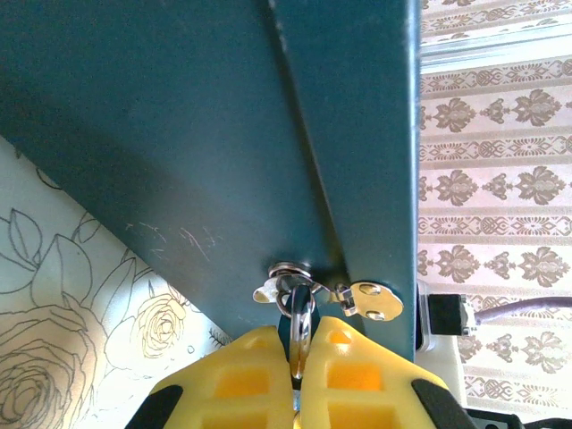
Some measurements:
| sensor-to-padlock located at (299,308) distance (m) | 0.083 |
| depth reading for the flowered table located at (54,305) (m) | 0.079 |
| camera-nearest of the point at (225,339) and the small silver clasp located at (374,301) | small silver clasp located at (374,301) |
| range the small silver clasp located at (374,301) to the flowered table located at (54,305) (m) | 0.076 |
